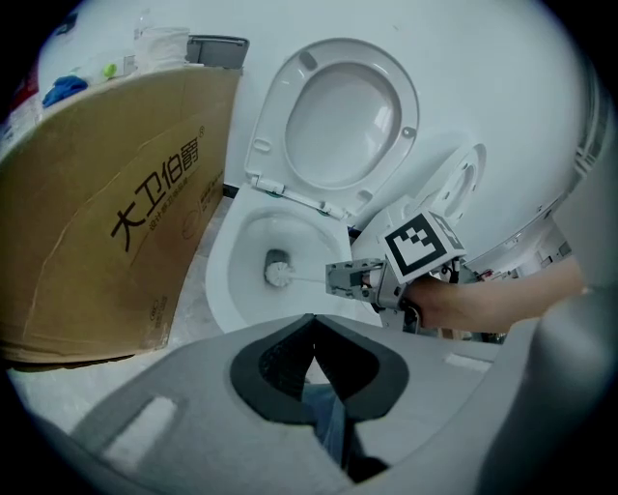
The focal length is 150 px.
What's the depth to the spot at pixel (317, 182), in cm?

About 37.2 centimetres from the camera.

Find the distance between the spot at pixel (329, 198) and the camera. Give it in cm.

The camera is 40.9 centimetres from the spot at pixel (329, 198).

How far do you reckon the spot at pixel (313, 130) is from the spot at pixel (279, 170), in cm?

They're about 12.5 centimetres apart.

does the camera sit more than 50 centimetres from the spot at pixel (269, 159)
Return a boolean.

false

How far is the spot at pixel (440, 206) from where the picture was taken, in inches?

Depth: 20.5 inches.

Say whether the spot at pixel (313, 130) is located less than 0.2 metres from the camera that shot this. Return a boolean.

false

